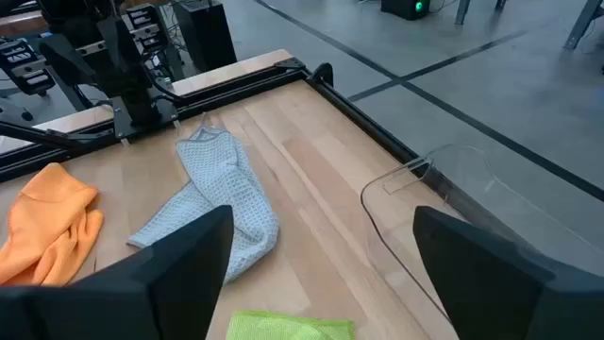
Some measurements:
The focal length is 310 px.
The difference in camera distance, the spot at pixel x=163, y=110 minus the spot at pixel x=44, y=196, is 152 mm.
The difference in camera distance, the spot at pixel x=328, y=31 minus the spot at pixel x=507, y=314, is 3059 mm.
The difference in camera distance, the spot at pixel x=340, y=55 minus the spot at pixel x=67, y=225, is 2275 mm.
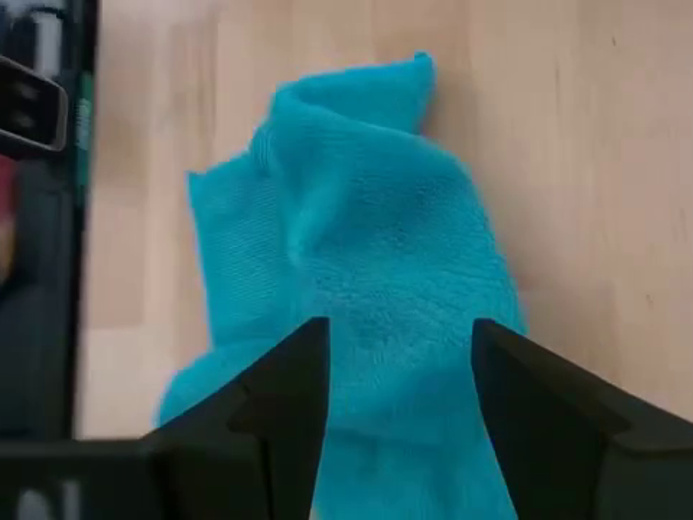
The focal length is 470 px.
The difference in camera distance, the spot at pixel x=404, y=471 minus the spot at pixel x=532, y=460, is 102 mm.
The difference in camera distance, the spot at pixel x=0, y=88 minus the spot at pixel x=467, y=94, is 53 mm.
The difference in camera distance, the spot at pixel x=316, y=44 minus the spot at pixel x=651, y=194, is 67 mm.
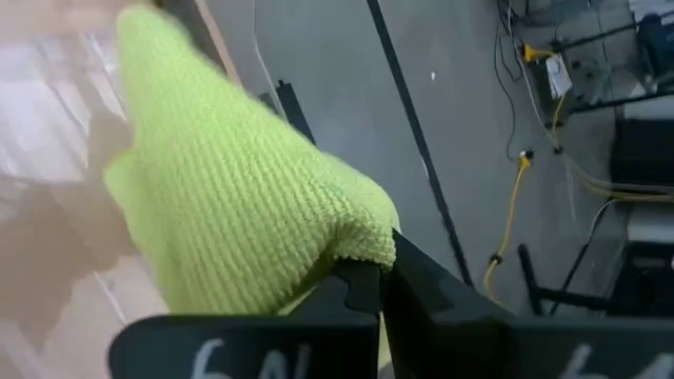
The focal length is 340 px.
The difference in camera distance, the spot at pixel x=496, y=123 minus the spot at pixel x=191, y=120, is 2181 mm.
The difference in camera distance, the spot at pixel x=568, y=58 minus the spot at pixel x=497, y=155, is 521 mm.
The difference in camera distance, the spot at pixel x=399, y=61 minus the spot at pixel x=140, y=282, is 1484 mm.
